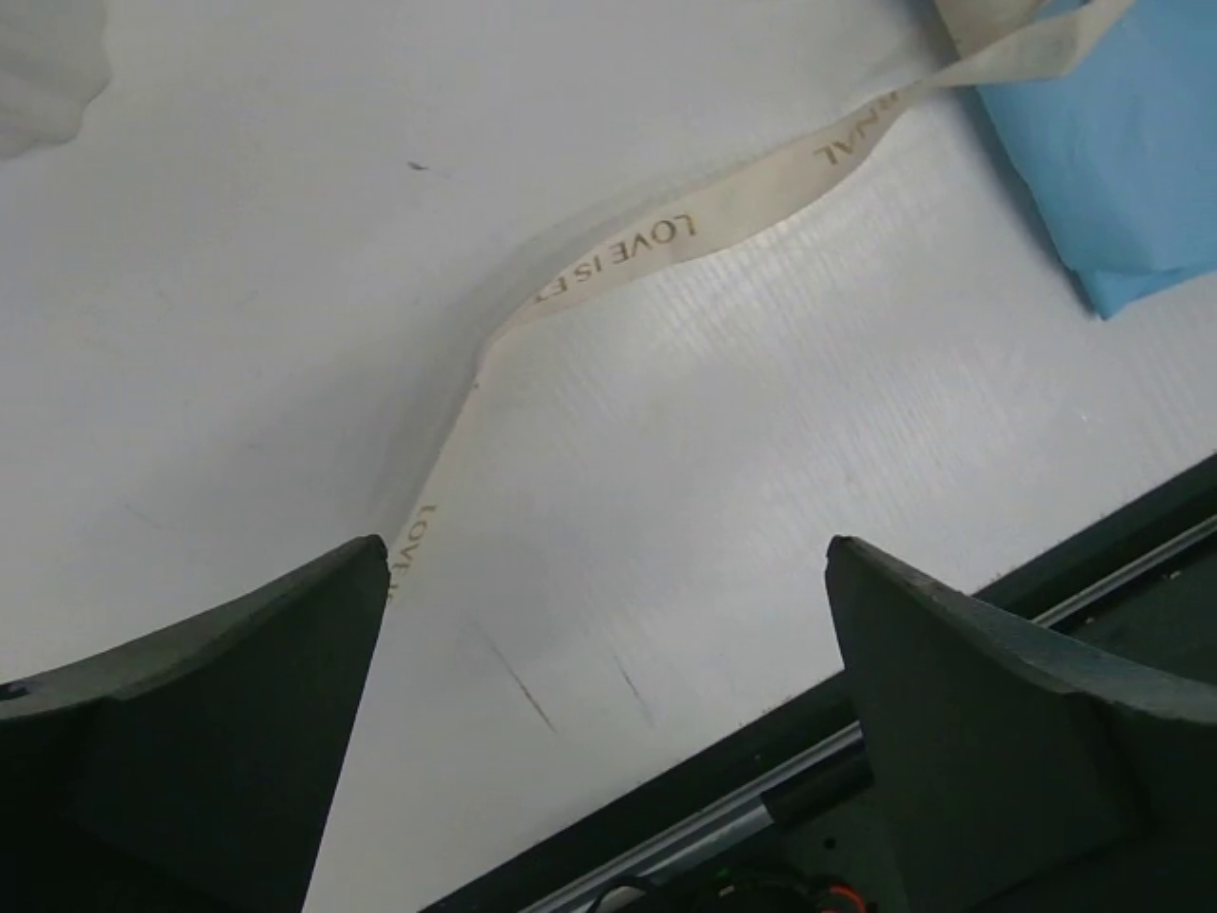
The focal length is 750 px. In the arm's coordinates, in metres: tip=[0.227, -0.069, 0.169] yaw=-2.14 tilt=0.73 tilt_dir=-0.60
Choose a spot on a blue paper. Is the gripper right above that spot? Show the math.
Blue paper: pixel (1109, 141)
Going straight down, the gripper lands at: (599, 451)
Error right in the image ≈ 0.179 m
Error up in the image ≈ 0.113 m
Image right, in the arm's axes = (cos(yaw), sin(yaw)) = (cos(-2.14), sin(-2.14)) = (-0.539, -0.842)
Image up, in the arm's axes = (-sin(yaw), cos(yaw)) = (0.842, -0.539)
Move = error right × image right + error up × image up = 0.179 × (-0.539, -0.842) + 0.113 × (0.842, -0.539) = (-0.001, -0.212) m
Target = tip + move = (0.227, -0.069) + (-0.001, -0.212) = (0.226, -0.281) m
Length of the move = √((-0.001)² + (-0.212)²) = 0.212 m
Lined up (within 0.02 m)? 0.212 ≥ 0.02, so no
